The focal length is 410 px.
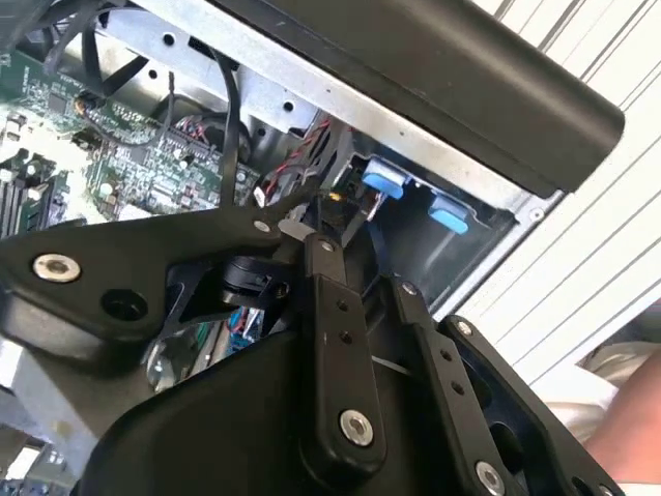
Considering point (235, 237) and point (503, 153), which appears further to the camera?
point (503, 153)

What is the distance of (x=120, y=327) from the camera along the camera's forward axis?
0.063 m

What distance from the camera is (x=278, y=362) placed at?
79 millimetres

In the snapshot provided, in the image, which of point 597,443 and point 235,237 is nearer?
point 235,237

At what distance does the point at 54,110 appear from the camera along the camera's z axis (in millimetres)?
278

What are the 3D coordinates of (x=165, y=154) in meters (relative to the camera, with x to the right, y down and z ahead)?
(-0.120, -0.068, 0.295)

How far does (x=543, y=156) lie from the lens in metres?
0.140

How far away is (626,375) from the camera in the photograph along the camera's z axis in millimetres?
620

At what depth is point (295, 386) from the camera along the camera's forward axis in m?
0.076

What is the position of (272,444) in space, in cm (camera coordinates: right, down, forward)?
(-0.9, 3.1, 6.3)

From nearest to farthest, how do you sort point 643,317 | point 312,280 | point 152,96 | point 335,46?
point 312,280
point 335,46
point 152,96
point 643,317

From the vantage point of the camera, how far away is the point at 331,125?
0.216 m

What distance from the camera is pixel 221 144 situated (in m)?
0.292

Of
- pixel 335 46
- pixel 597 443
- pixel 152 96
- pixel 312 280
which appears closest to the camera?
pixel 312 280

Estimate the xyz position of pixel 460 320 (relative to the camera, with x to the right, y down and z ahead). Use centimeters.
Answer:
(3.8, 2.1, 11.9)

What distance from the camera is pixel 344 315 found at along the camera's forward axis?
90mm

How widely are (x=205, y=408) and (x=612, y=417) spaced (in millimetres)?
633

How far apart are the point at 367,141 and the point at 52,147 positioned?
253mm

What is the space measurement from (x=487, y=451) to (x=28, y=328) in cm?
7.8

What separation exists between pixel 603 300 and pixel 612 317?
0.093ft

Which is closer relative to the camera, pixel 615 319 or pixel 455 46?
pixel 455 46

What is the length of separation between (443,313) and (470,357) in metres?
0.077

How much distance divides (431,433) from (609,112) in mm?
127
